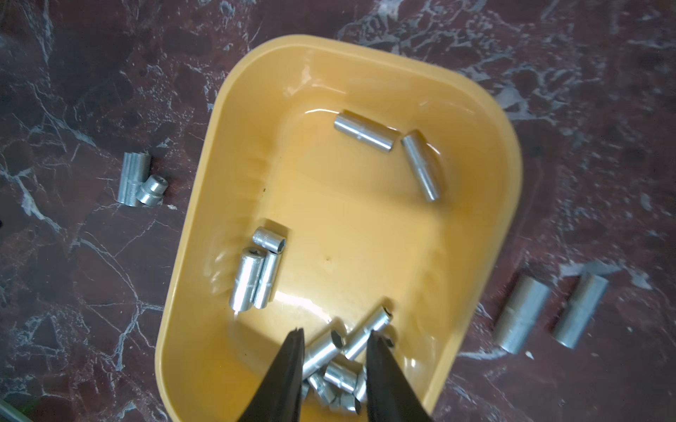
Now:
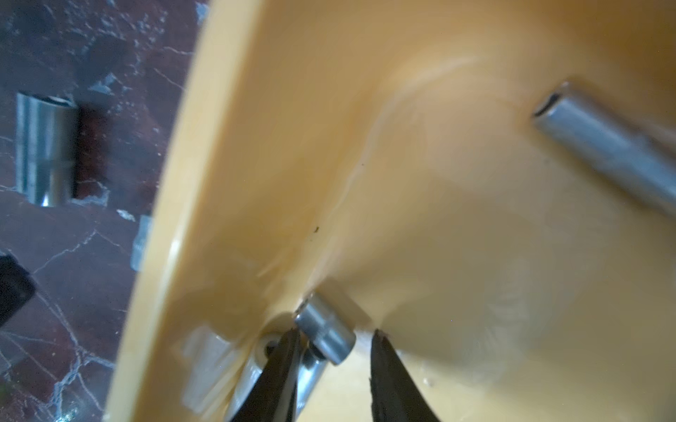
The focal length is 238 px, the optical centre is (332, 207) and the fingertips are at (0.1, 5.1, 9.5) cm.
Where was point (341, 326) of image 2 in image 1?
[273, 234]
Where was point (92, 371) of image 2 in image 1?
[146, 317]
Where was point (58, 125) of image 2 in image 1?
[141, 165]
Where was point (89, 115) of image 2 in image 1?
[156, 159]
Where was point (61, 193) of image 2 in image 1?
[139, 200]
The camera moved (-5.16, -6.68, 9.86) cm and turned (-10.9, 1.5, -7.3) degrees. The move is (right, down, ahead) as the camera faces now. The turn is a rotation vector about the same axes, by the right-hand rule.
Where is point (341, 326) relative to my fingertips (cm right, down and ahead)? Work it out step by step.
Match in image 1: (273, 234)
Lens distortion: small
Corrected for the turn = (273, 234) rotated by (10.9, -1.5, 7.3) degrees = (266, 181)
Parallax in y = 181 - 326 = -145 px
Pixels from centre = 181 - 207 = -26 px
Depth = (focal length * move down - pixels from centre * move ahead) / parallax = (238 * (-6.68) - (-26) * 9.86) / (-145) = (-1589.84 - (-256.36)) / (-145) = -1333.48 / (-145) = 9.2 cm
Right of the camera: about 0.3 cm
Down from the camera: about 4.3 cm
From the fingertips = (right, down, depth) - fingertips = (0.3, 4.3, 9.2) - (0.1, 5.1, 9.5) = (0.2, -0.8, -0.3) cm
Would closing now pinch that exact spot? yes
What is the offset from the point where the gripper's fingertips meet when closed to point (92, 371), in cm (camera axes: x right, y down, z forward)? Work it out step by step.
Match in image 1: (146, 317)
Lens distortion: small
Corrected for the turn = (146, 317) rotated by (10.9, -1.5, 7.3) degrees = (138, 244)
Parallax in y = 244 - 371 = -127 px
Pixels from centre = 244 - 207 = 37 px
Depth = (focal length * move down - pixels from centre * move ahead) / parallax = (238 * (-6.68) - 37 * 9.86) / (-127) = (-1589.84 - 364.82) / (-127) = -1954.66 / (-127) = 15.4 cm
Right of the camera: about -15.6 cm
Down from the camera: about 10.0 cm
From the fingertips = (right, down, depth) - fingertips = (-15.6, 10.0, 15.4) - (0.1, 5.1, 9.5) = (-15.7, 4.9, 5.9) cm
Would closing now pinch that exact spot? no
